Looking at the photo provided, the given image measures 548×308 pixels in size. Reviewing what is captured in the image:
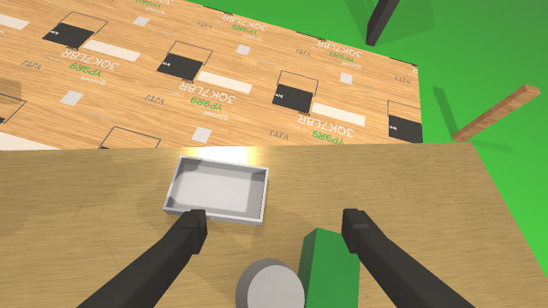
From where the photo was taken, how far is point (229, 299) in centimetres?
22.0

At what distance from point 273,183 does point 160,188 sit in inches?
4.88

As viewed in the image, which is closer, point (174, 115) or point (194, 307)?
point (194, 307)

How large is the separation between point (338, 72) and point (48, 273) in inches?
16.60

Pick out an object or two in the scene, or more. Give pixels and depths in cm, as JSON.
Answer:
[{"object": "bottle", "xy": [269, 286], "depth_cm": 12.6}, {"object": "tray", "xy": [218, 190], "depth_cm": 26.4}, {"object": "block", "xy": [328, 271], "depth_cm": 19.4}]

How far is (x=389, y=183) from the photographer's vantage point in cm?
29.8

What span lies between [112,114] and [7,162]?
109 mm

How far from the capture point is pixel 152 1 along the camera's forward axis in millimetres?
411

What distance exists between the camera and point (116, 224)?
0.779 feet

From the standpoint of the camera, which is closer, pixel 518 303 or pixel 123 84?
pixel 518 303

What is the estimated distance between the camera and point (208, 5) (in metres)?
1.711

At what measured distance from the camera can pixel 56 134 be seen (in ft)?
0.903

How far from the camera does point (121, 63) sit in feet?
1.105

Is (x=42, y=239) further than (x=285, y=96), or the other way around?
(x=285, y=96)

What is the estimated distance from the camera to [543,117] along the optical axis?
1.591 m

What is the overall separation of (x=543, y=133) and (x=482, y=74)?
53.1 centimetres

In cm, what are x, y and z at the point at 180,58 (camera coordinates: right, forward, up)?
(-13.9, 35.6, 14.2)

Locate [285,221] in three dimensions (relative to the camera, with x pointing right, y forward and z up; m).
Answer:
(0.013, 0.260, -0.073)
